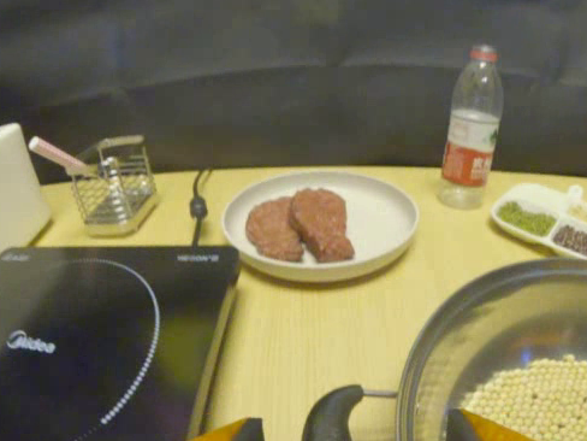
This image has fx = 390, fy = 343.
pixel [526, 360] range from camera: 210 mm
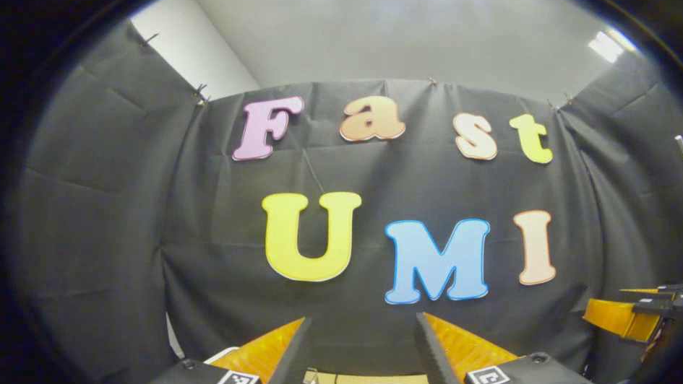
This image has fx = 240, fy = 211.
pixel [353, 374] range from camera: 563 mm
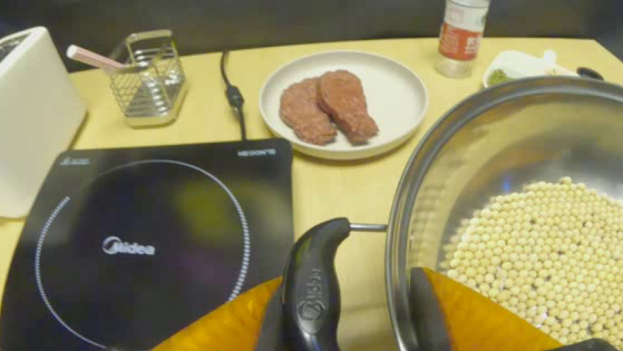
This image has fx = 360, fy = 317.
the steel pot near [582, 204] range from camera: 212 mm
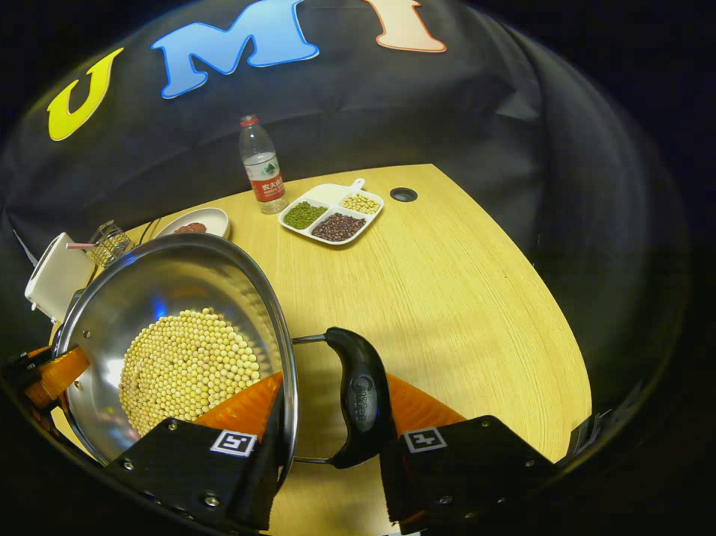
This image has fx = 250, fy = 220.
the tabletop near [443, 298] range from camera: 281 mm
